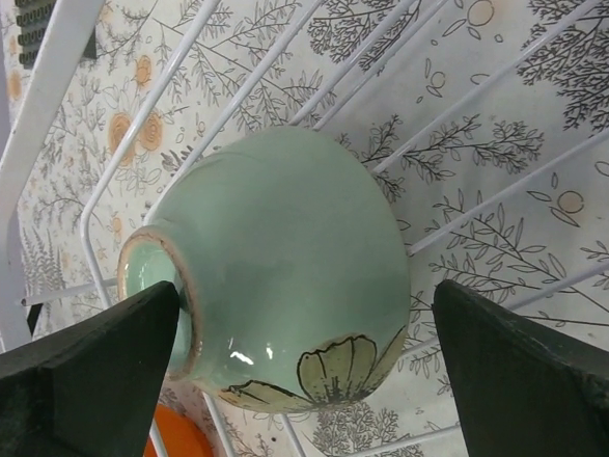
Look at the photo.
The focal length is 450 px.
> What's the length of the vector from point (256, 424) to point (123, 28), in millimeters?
Roughly 275 mm in a straight line.
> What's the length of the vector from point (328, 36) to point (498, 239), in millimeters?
Roughly 114 mm in a straight line.
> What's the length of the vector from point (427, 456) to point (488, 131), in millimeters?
Roughly 135 mm in a straight line.
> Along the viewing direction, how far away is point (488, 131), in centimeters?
I'd estimate 15.9 cm.
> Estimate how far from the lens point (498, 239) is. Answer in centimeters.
I'd say 16.0 cm.
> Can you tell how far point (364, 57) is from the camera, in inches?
It's roughly 7.4 in from the lens.
